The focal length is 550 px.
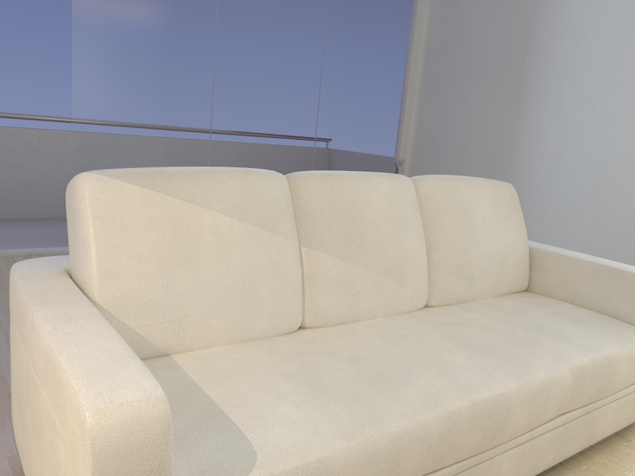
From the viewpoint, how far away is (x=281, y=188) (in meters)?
1.71

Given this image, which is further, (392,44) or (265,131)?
(392,44)

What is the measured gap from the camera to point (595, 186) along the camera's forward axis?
401cm

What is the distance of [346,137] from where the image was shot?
16.4 ft

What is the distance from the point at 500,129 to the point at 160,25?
280 cm

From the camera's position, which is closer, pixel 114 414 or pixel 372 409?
pixel 114 414

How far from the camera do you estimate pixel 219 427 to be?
112cm

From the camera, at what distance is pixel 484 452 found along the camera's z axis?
1447 millimetres

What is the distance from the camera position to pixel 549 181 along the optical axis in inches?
169

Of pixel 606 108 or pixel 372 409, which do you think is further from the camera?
pixel 606 108

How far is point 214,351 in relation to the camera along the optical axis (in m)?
1.49

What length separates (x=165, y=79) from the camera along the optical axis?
391 cm

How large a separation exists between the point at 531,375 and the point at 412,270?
56 centimetres

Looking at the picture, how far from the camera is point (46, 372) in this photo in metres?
1.01

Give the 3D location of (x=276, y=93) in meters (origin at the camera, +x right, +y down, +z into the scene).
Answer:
(-0.33, -1.17, 4.46)

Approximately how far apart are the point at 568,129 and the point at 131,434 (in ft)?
13.5

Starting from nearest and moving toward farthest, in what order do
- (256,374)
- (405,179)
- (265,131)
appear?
(256,374), (405,179), (265,131)

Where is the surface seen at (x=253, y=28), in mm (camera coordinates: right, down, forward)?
(-488, -1608, 4225)

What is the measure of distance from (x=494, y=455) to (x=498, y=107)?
3.72m

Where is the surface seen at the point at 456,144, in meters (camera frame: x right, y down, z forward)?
(1.26, -0.85, 4.99)

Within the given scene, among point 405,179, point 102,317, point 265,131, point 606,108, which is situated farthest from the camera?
point 265,131

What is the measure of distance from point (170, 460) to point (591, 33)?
423 cm

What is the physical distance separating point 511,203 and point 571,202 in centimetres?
207
